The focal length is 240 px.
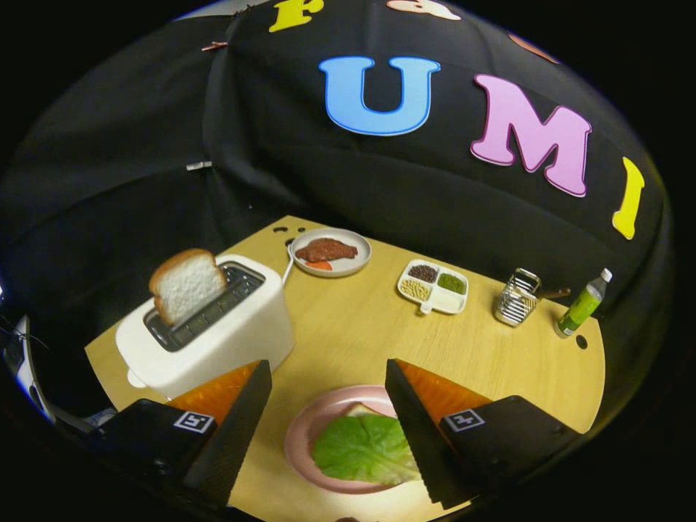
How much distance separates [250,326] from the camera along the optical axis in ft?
0.696

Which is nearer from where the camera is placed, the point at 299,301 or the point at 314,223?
the point at 299,301

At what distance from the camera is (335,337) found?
375mm

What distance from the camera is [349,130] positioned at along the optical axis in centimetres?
55.6

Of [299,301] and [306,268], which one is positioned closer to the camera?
[299,301]

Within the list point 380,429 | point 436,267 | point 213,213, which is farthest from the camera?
point 213,213

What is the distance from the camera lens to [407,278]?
50.3 cm

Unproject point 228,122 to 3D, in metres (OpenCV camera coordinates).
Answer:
(-0.424, -0.589, 0.645)

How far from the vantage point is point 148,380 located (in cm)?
11.7

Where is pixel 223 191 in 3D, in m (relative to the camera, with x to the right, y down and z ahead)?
(-0.481, -0.322, 0.806)

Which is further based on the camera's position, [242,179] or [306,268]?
[242,179]

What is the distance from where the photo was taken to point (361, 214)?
2.286 ft

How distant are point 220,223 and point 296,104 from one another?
60.7 cm

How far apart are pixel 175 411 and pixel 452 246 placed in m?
0.683

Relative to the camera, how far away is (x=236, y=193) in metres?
0.830

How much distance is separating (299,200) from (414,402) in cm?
77.1

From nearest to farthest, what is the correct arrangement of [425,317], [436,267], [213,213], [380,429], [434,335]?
[380,429], [434,335], [425,317], [436,267], [213,213]

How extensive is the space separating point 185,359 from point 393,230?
0.626 m

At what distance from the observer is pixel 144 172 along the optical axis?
0.491 m

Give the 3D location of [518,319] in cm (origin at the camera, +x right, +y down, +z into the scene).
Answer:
(36.6, 13.5, 39.5)

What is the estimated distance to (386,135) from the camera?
0.526m

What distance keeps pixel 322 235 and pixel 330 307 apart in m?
0.269

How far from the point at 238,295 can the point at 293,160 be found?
613 millimetres
